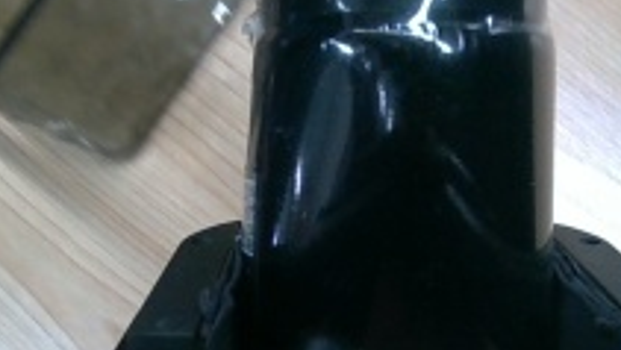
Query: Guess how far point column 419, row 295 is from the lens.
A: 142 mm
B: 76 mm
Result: B
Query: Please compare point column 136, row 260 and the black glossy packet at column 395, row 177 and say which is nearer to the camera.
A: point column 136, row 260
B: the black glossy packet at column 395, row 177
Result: B
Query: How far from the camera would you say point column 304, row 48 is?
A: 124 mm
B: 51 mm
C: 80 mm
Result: C
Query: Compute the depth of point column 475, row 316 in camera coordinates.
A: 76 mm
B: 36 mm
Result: A
